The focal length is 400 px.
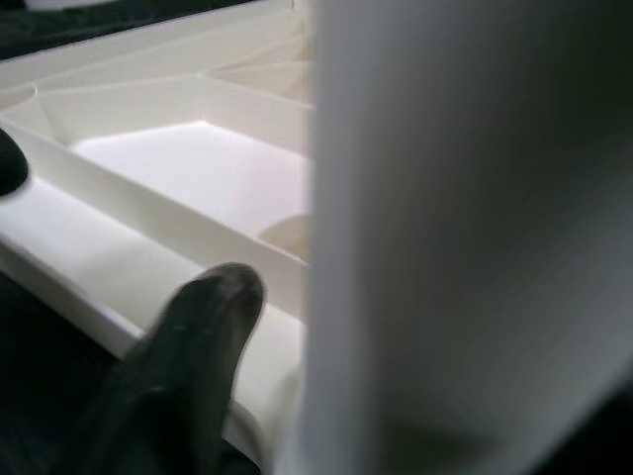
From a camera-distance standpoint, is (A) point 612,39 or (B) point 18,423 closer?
(A) point 612,39

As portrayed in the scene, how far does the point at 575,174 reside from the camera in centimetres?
6.6

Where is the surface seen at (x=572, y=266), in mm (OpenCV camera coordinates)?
(46, 6, 71)

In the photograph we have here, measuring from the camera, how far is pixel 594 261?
0.230ft

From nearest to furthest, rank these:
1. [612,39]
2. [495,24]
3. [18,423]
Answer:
1. [612,39]
2. [495,24]
3. [18,423]

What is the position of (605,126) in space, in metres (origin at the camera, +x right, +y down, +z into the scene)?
(0.045, -0.016, 0.061)

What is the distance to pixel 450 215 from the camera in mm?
76

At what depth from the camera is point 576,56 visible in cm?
6.0

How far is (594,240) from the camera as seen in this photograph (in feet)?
0.23

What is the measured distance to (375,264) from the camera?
85 mm

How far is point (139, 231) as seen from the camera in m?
0.17

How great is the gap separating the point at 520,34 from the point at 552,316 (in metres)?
0.05

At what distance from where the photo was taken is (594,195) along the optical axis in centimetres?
6.6

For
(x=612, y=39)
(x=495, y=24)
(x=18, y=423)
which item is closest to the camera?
(x=612, y=39)

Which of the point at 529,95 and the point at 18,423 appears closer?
the point at 529,95

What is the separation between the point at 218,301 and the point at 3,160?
6.9 centimetres

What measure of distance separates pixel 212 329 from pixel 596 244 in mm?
68

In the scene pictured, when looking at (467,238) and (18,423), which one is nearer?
(467,238)

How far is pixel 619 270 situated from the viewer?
7.0cm

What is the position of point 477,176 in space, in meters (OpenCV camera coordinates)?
(0.030, -0.010, 0.074)

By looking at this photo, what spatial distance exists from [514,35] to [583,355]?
0.06 meters
